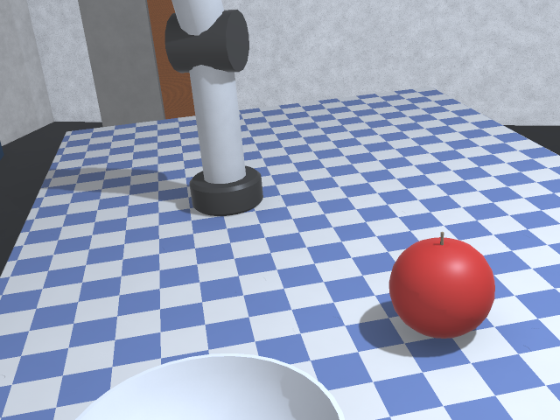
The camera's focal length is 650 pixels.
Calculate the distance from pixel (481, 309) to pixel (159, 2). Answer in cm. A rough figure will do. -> Just about 238 cm.
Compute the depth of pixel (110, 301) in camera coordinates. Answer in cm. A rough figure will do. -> 60 cm.
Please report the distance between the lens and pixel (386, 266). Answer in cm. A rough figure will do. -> Close to 62 cm.
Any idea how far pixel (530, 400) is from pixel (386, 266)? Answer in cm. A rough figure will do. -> It comes to 21 cm.
